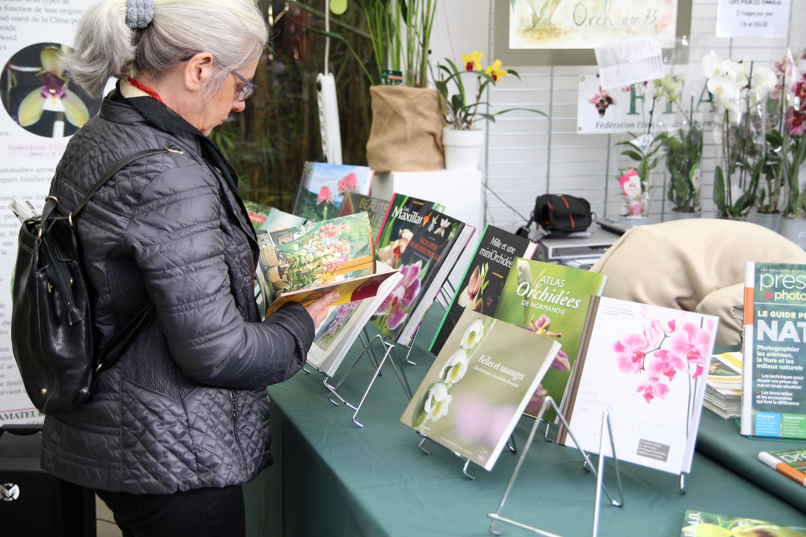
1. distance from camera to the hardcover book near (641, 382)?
Roughly 1.45 metres
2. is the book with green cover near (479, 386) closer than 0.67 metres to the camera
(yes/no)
No
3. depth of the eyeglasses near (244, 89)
Roughly 1.54 metres
